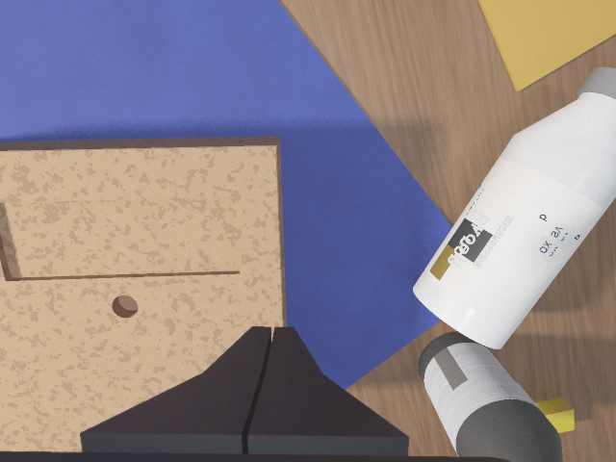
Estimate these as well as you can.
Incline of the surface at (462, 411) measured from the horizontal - 90 degrees
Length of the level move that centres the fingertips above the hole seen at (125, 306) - 81 millimeters
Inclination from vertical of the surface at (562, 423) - 90 degrees
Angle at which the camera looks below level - 73 degrees
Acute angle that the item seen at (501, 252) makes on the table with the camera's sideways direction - 61 degrees
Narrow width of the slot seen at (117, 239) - 39 millimeters
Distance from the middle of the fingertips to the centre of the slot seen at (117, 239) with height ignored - 78 millimeters
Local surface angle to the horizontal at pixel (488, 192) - 83 degrees
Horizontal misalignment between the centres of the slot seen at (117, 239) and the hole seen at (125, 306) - 36 millimeters
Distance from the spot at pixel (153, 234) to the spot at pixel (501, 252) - 179 millimeters
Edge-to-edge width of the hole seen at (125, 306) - 13 millimeters
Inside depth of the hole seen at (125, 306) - 8 millimeters
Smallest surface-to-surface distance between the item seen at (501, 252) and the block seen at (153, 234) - 80 millimeters
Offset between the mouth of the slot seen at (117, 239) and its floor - 4 millimeters
